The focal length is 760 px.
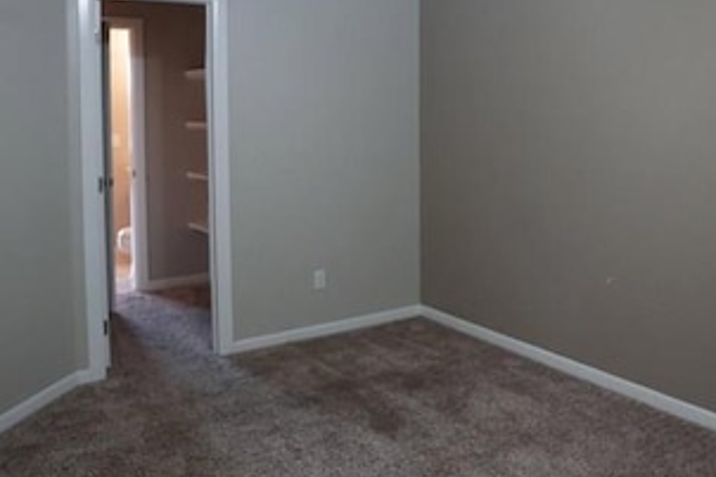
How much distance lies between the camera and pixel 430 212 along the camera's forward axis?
4.98 metres

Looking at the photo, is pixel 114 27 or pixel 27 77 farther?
pixel 114 27

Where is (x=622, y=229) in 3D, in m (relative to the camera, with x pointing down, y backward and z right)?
(-0.04, -3.60, 1.30)

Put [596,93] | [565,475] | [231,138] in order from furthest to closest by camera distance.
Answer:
[231,138] > [596,93] > [565,475]

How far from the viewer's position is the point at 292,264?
474 centimetres

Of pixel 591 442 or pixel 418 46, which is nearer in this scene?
pixel 591 442

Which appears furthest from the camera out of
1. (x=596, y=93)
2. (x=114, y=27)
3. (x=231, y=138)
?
(x=114, y=27)

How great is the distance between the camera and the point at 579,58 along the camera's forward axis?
12.2 feet

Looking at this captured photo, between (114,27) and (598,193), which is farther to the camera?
(114,27)

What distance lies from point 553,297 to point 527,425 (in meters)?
0.87

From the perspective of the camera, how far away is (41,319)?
3957 mm

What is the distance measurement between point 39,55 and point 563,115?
101 inches

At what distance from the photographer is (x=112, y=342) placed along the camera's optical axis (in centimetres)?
497

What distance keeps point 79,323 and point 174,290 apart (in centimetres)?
214

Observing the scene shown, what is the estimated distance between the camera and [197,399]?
13.1ft

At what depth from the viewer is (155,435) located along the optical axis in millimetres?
3606

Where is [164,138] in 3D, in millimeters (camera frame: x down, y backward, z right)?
(-820, -6290, -1503)

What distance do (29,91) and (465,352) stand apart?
2622 mm

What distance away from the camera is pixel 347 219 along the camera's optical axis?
4.86 meters

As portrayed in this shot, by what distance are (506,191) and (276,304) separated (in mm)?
1530

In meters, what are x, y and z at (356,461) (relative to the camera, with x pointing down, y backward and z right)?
(0.88, -3.25, 0.02)

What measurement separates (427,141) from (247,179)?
1186 mm

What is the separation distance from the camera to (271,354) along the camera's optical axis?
4.59m
